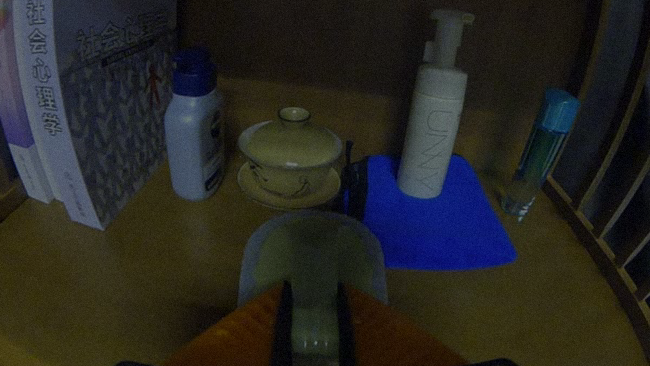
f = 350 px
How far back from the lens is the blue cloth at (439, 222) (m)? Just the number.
0.27
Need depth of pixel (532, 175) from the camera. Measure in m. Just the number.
0.29
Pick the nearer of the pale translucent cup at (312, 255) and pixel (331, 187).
pale translucent cup at (312, 255)
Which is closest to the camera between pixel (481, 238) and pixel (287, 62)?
pixel (481, 238)
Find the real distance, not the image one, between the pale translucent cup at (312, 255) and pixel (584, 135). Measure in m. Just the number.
0.33
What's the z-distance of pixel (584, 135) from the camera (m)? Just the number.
0.30
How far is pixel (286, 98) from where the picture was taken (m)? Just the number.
0.35
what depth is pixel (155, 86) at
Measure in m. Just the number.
0.28
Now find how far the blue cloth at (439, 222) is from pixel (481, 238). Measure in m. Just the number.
0.04
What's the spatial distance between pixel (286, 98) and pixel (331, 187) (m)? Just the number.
0.12
